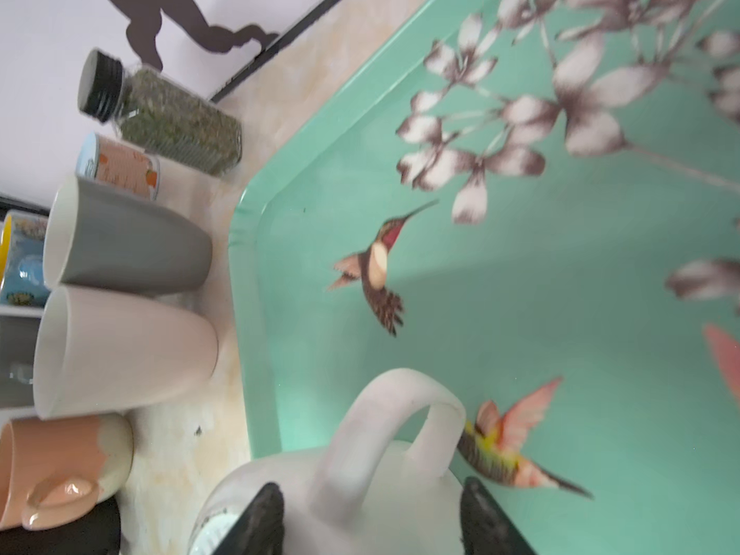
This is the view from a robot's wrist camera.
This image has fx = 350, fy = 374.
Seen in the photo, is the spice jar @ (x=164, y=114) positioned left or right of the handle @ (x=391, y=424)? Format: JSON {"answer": "left"}
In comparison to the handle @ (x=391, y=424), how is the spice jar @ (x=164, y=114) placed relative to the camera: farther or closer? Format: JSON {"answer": "farther"}
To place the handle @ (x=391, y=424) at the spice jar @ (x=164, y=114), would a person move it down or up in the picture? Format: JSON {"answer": "up"}
